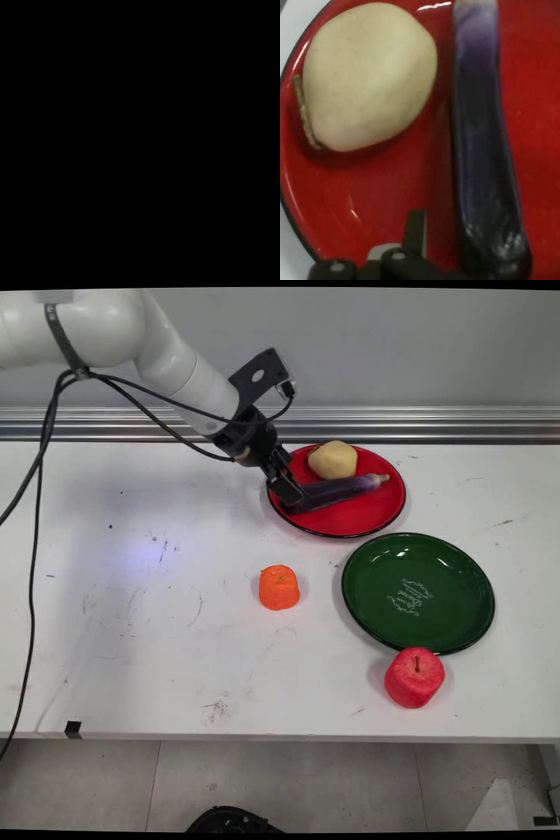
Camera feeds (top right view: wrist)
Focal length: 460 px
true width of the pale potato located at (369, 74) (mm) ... 84
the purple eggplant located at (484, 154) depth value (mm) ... 244
